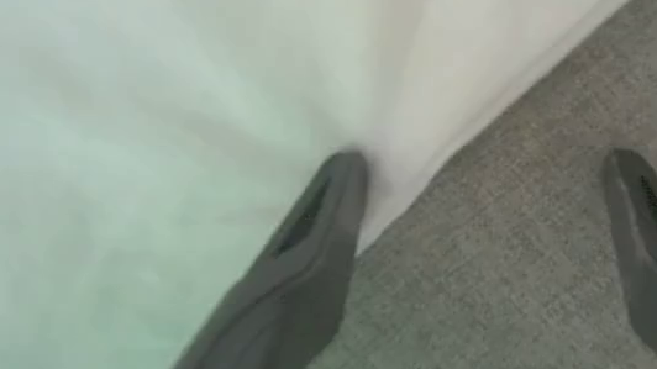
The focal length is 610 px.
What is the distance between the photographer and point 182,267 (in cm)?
10.9

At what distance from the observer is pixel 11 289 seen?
11.5cm

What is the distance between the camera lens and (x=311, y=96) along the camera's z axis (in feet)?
0.327

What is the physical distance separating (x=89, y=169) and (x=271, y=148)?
28 millimetres

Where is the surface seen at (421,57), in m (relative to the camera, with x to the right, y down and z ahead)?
(0.014, -0.020, 0.095)

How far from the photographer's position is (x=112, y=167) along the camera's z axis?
108 millimetres

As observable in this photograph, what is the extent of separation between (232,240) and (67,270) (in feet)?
0.085

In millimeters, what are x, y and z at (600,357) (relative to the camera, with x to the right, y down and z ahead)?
(46, 30, 101)

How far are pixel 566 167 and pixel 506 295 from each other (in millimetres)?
24

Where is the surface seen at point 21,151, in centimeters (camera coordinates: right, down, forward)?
(-4.6, -0.6, 11.1)

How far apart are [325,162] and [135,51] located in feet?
0.112

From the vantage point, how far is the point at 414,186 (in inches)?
3.94

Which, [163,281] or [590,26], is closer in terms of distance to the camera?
[590,26]

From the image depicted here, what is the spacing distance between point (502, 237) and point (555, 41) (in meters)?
0.034

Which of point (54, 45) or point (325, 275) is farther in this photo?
point (54, 45)

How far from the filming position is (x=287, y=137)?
102 millimetres

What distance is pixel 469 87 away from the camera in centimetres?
9.5

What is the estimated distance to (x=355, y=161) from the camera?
0.322 ft

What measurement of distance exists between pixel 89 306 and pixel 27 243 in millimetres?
14

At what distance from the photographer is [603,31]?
8.9cm

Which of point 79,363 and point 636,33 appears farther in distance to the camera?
point 79,363
